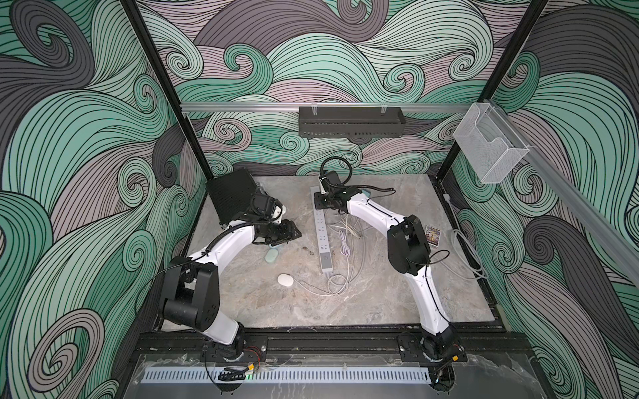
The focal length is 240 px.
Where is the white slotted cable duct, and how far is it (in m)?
(151, 376), 0.707 m
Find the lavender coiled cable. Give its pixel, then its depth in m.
(344, 248), 0.955 m
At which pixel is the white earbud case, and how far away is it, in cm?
(285, 279), 87.6 cm
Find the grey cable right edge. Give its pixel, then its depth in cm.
(468, 260), 96.1 cm
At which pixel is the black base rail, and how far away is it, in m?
(450, 348), 0.690 m
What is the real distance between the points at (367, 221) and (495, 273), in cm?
61.0
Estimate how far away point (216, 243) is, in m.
0.53
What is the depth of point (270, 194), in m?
1.16
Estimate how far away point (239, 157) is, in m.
1.18
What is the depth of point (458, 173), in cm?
112.2
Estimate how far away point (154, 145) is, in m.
0.85
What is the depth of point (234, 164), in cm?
121.2
